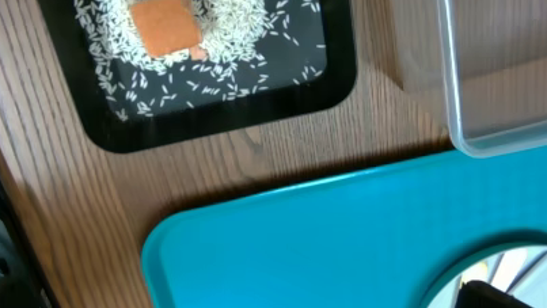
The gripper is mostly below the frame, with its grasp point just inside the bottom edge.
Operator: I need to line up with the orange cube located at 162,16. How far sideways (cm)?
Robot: Left 5.4cm
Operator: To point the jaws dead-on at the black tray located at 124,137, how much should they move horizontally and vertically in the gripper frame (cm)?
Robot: Left 9.0cm and down 6.8cm
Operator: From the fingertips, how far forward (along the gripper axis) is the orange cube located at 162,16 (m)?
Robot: 0.217m
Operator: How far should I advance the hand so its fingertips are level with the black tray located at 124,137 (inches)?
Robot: 8.7in
